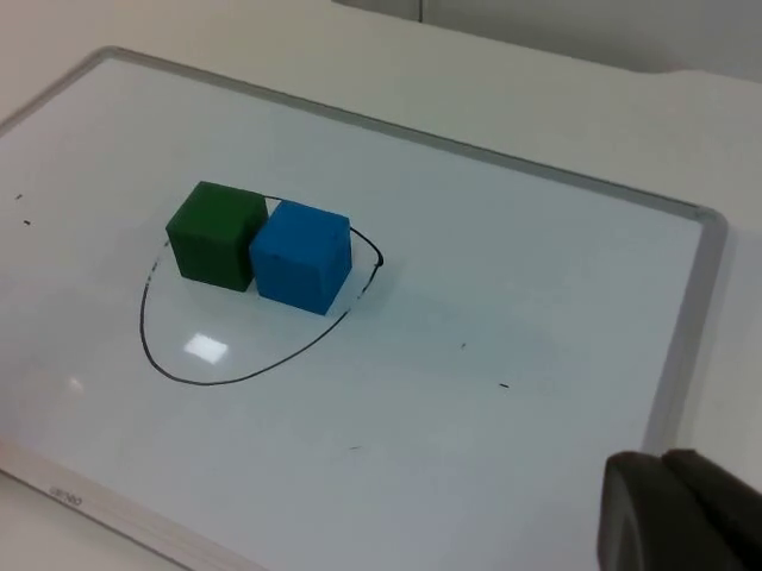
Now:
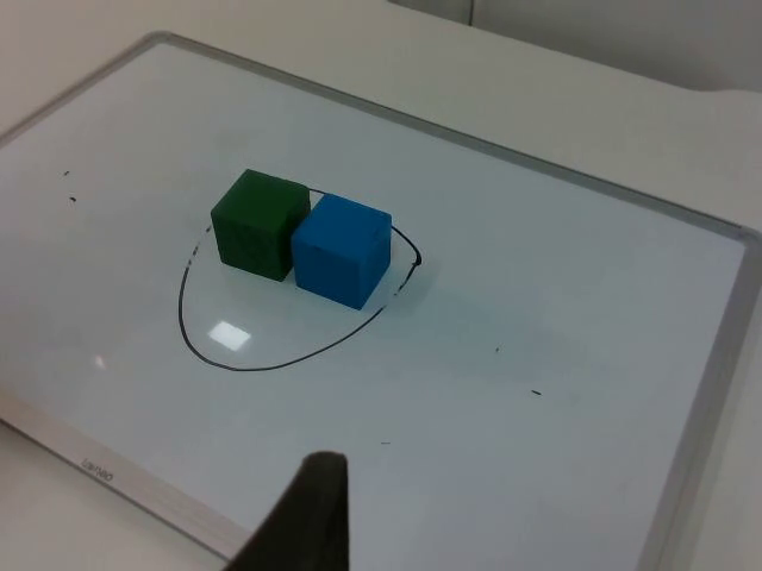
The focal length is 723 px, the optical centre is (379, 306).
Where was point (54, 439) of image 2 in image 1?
[20, 468]
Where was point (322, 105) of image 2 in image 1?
[276, 111]
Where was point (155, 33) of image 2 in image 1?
[103, 49]
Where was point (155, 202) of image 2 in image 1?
[111, 220]
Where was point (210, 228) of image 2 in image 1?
[167, 243]
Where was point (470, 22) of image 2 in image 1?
[421, 19]
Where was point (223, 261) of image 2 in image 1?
[182, 274]
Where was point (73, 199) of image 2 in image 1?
[27, 222]
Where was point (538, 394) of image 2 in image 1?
[506, 387]
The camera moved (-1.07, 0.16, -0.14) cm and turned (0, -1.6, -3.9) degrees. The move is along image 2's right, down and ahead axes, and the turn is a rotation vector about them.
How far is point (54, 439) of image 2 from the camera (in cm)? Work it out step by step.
In image 1: (20, 468)
Lens distortion: small
Without the rotation = (20, 468) rotated by (0, 1.6, 3.9) degrees = (35, 442)
Parallax in x = 35 - 54 = -19 px
Pixels from centre = 35 - 379 = -344 px
Depth = (focal length * move right - pixels from centre * move ahead) / parallax = (723 * (-1.07) - (-344) * (-0.14)) / (-19) = (-773.61 - 48.16) / (-19) = -821.77 / (-19) = 43.3 cm
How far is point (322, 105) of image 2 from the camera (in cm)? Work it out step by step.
In image 1: (276, 111)
Lens distortion: small
Without the rotation = (276, 111) rotated by (0, 1.6, 3.9) degrees = (310, 106)
Parallax in x = 310 - 322 = -12 px
Pixels from centre = 310 - 379 = -69 px
Depth = (focal length * move right - pixels from centre * move ahead) / parallax = (723 * (-1.07) - (-69) * (-0.14)) / (-12) = (-773.61 - 9.66) / (-12) = -783.27 / (-12) = 65.3 cm
